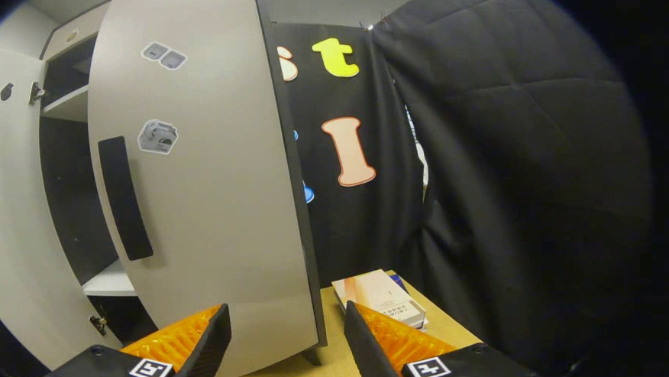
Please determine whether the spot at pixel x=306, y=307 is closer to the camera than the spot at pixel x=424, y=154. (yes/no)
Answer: Yes.
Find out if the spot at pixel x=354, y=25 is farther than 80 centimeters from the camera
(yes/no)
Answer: Yes.
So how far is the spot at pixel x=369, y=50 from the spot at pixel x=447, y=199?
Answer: 86.6 centimeters.
